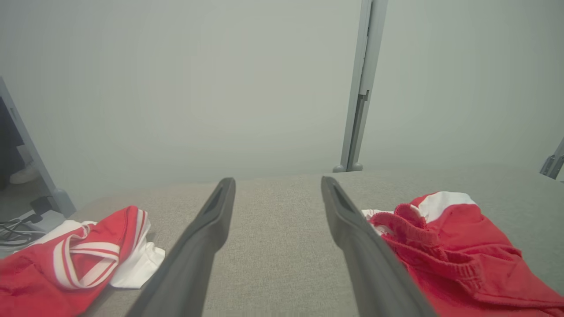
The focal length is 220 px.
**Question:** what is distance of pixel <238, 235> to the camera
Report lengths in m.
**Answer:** 0.312 meters

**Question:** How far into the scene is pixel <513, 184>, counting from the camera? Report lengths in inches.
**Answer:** 17.3 inches

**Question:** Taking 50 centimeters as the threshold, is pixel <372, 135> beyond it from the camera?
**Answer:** yes

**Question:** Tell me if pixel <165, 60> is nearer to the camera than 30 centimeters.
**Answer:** no

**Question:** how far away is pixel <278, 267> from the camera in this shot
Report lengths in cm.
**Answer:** 26.5 centimeters

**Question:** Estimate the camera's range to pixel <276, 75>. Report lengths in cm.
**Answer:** 63.4 centimeters

